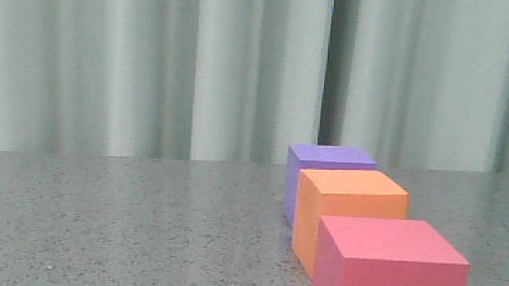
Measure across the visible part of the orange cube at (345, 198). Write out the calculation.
Physical size ~ 7.4 cm
Endpoints: (294, 231), (384, 174)
Size in the image = sqrt((384 - 294)**2 + (231 - 174)**2) = 107 px
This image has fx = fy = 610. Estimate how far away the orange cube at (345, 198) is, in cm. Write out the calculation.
Depth = focal length * physical size / size in the image = 610 * 7.4 / 107 = 42.2 cm
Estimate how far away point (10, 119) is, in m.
0.693
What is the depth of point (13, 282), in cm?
37.9
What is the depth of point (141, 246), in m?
0.444
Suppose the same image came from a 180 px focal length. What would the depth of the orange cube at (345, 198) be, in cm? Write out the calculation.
Depth = focal length * physical size / size in the image = 180 * 7.4 / 107 = 12.4 cm
